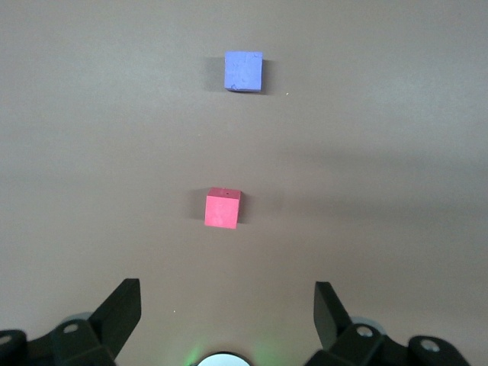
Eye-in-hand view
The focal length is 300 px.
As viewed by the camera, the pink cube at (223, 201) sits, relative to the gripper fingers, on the left.
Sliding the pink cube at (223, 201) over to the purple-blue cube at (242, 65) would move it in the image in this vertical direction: up.
